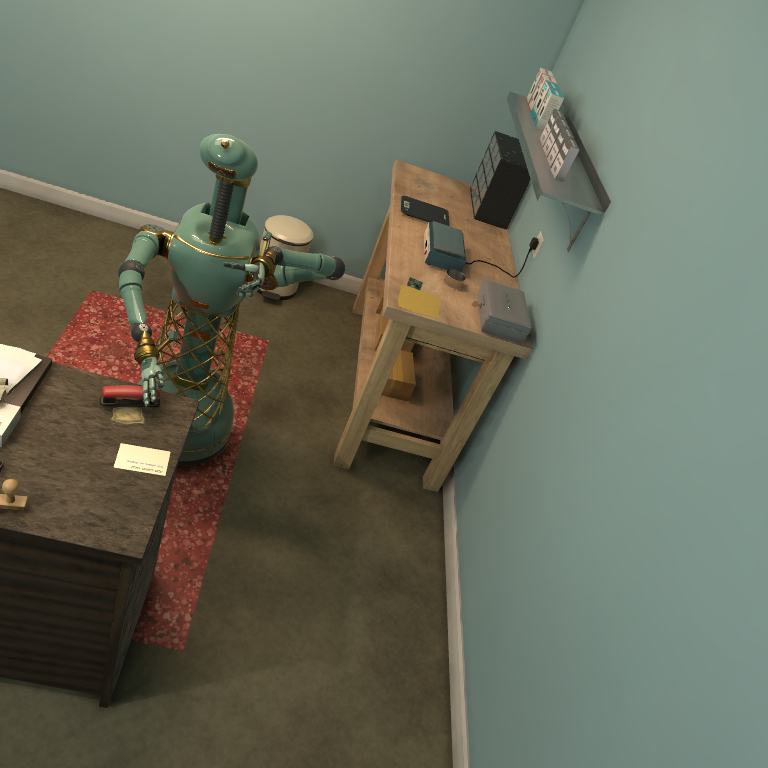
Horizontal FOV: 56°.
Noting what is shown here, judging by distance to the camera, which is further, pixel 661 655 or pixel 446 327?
pixel 446 327

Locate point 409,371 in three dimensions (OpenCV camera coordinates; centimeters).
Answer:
(11.0, -5.4, 308.5)

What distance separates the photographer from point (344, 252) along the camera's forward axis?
3.911 meters

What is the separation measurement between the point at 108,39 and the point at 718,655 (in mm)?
3405

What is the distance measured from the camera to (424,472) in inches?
124.29

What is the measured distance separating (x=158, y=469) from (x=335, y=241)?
2356mm

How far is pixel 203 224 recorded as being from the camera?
227.4 centimetres

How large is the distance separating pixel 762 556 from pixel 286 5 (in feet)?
9.665

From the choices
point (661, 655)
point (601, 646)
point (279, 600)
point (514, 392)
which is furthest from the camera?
point (514, 392)

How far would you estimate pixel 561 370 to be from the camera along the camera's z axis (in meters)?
2.273

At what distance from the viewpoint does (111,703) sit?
6.691 ft

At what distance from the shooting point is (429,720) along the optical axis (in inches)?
90.83

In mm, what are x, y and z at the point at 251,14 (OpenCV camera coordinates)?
(-587, -1637, 3182)

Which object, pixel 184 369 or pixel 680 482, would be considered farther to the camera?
pixel 184 369

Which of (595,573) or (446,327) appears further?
(446,327)

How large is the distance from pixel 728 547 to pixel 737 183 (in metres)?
0.822

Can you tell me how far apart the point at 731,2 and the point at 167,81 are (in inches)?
97.72

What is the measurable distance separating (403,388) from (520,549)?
3.362 feet

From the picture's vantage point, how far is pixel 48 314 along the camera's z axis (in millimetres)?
3139

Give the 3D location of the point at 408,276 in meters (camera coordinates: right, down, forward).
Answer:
(0.091, -0.398, 2.658)

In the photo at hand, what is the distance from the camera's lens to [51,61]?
10.952ft

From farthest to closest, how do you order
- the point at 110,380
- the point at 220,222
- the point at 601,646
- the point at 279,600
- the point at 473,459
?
the point at 473,459
the point at 279,600
the point at 220,222
the point at 110,380
the point at 601,646

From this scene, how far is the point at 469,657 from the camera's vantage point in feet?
7.750
